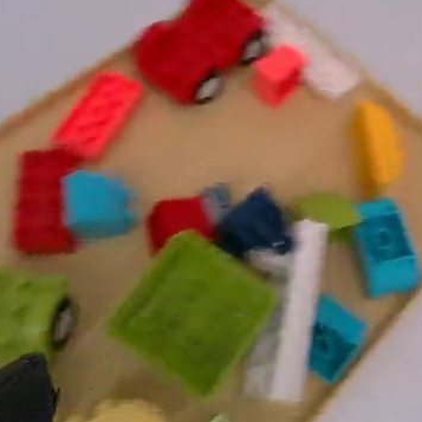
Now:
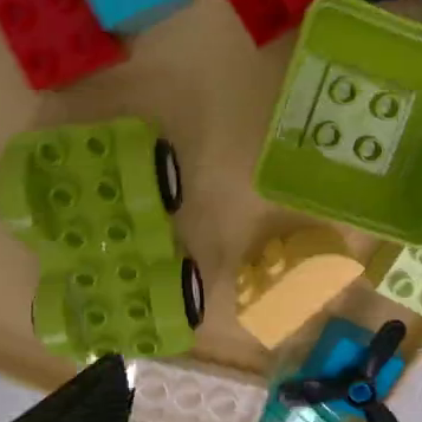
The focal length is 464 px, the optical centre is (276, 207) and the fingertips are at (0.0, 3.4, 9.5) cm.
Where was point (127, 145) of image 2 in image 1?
[45, 291]
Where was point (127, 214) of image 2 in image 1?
[20, 336]
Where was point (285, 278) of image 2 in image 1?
[105, 413]
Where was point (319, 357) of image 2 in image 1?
out of view
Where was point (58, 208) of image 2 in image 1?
out of view
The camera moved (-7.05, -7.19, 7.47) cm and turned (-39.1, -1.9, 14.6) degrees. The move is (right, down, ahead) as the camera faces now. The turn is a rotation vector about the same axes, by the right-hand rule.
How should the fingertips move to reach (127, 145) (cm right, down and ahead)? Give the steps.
Same point in image 1: (45, 291)
Lens distortion: small
Corrected for the turn = (45, 291) rotated by (39.1, 1.9, -14.6) degrees = (35, 20)
Parallax in y = 20 - 145 = -125 px
Pixels from centre = 20 - 207 = -187 px
Depth = (focal length * move down - pixels from centre * move ahead) / parallax = (464 * (-7.19) - (-187) * 7.47) / (-125) = (-3336.16 - (-1396.89)) / (-125) = -1939.27 / (-125) = 15.5 cm
Right of the camera = (x - centre x) * depth / focal length = (127 - 276) * 15.5 / 464 = -5.0 cm
Down from the camera = (y - centre y) * depth / focal length = (145 - 207) * 15.5 / 464 = -2.1 cm
From the fingertips = (right, down, depth) - fingertips = (-5.0, -2.1, 15.5) - (0.0, 3.4, 9.5) = (-5.0, -5.5, 6.0) cm
Would closing now pinch that exact spot? no
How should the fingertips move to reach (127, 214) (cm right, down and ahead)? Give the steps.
Same point in image 1: (20, 336)
Lens distortion: small
Corrected for the turn = (20, 336) rotated by (39.1, 1.9, -14.6) degrees = (38, 70)
Parallax in y = 70 - 214 = -144 px
Pixels from centre = 70 - 207 = -137 px
Depth = (focal length * move down - pixels from centre * move ahead) / parallax = (464 * (-7.19) - (-137) * 7.47) / (-144) = (-3336.16 - (-1023.39)) / (-144) = -2312.77 / (-144) = 16.1 cm
Right of the camera = (x - centre x) * depth / focal length = (127 - 276) * 16.1 / 464 = -5.2 cm
Down from the camera = (y - centre y) * depth / focal length = (214 - 207) * 16.1 / 464 = 0.2 cm
From the fingertips = (right, down, depth) - fingertips = (-5.2, 0.2, 16.1) - (0.0, 3.4, 9.5) = (-5.2, -3.2, 6.6) cm
Would closing now pinch that exact spot? no
